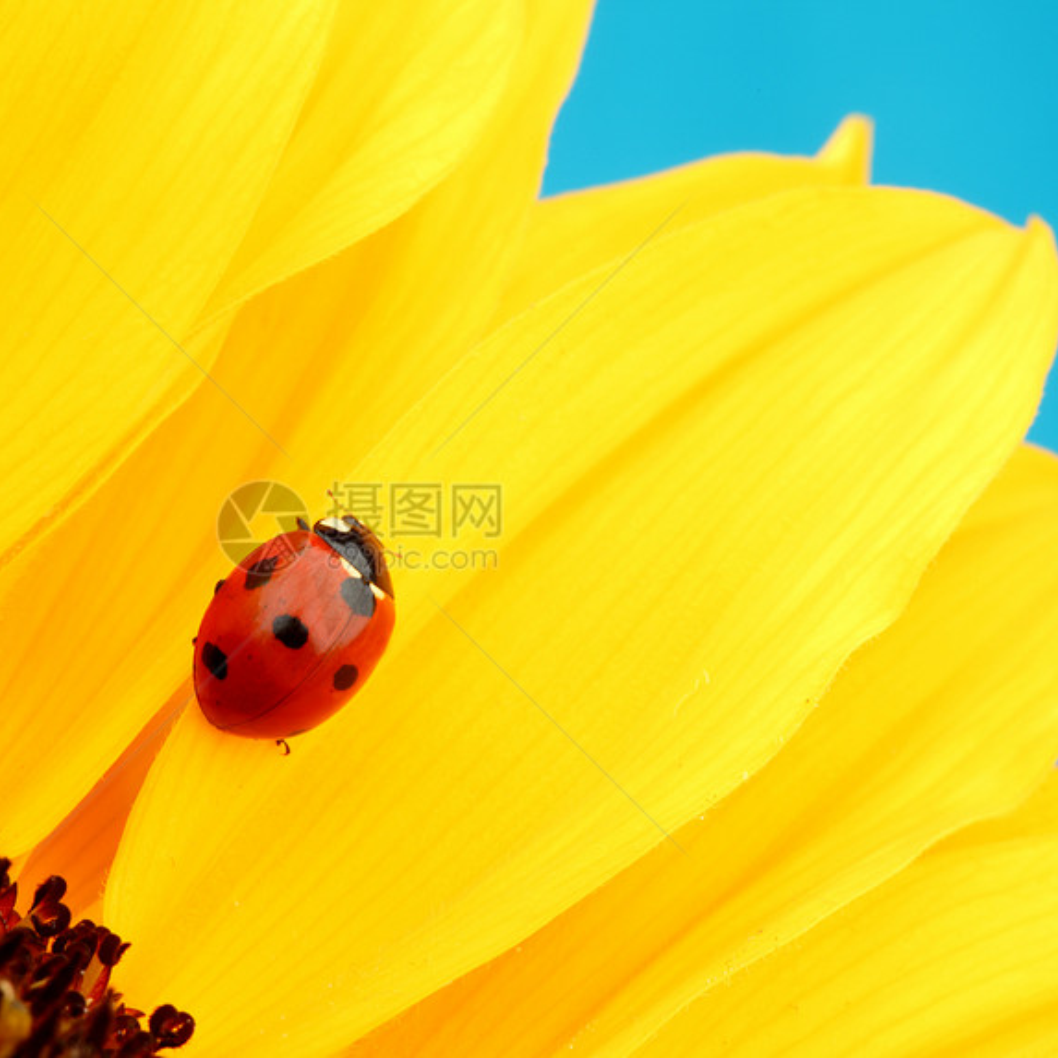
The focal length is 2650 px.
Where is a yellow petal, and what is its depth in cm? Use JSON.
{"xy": [599, 604], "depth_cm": 7.6}
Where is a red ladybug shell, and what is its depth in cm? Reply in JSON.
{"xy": [294, 630], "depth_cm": 8.2}
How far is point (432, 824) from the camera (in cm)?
7.6
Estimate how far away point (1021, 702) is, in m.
0.08
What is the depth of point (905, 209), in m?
0.08
